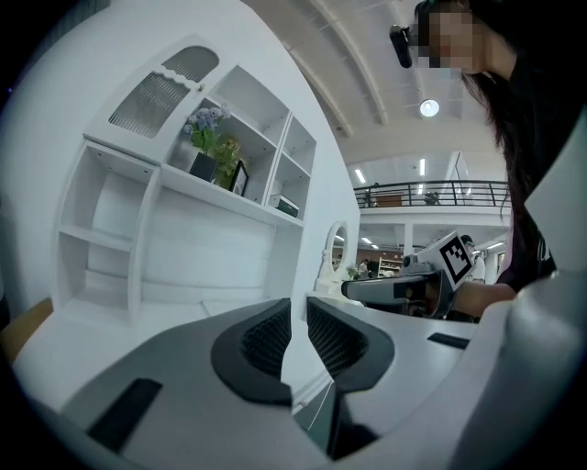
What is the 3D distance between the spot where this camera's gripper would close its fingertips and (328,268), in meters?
1.368

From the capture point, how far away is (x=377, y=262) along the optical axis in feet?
21.095

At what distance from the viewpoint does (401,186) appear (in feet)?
12.530

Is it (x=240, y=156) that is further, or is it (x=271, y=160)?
(x=240, y=156)

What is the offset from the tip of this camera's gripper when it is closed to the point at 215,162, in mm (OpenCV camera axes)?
(-320, -326, 353)

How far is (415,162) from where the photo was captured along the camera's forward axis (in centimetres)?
401.6

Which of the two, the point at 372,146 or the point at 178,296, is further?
the point at 372,146

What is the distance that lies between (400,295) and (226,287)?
2.577 feet

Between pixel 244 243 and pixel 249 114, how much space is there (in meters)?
0.825

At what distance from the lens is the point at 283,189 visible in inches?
38.22

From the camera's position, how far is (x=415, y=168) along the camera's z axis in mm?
4233

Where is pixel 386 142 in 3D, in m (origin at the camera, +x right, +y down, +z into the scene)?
(3.303, -3.222, 3.949)

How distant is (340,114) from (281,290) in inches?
219.38

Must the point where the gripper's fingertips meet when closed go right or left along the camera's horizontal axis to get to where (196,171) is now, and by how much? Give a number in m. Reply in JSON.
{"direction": "left", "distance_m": 0.367}

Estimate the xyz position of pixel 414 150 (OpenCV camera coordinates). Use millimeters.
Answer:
(4134, -2845, 3497)

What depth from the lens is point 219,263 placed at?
2.189 ft

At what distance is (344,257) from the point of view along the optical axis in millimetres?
1773

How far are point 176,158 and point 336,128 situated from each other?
5532 mm

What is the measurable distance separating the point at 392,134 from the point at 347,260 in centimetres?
507.8

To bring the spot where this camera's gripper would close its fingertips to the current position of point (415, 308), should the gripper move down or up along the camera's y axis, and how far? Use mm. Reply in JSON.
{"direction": "down", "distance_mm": 55}

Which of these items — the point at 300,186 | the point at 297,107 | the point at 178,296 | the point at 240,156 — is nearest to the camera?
the point at 178,296

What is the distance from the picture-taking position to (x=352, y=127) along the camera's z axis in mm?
4145

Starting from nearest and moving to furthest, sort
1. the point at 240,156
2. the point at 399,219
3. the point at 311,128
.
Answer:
the point at 240,156 → the point at 311,128 → the point at 399,219

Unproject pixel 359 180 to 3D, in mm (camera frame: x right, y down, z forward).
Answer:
(2817, -2237, 5488)

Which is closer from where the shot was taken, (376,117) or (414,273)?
(414,273)

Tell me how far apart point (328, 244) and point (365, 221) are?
323.8cm

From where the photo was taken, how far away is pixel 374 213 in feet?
12.715
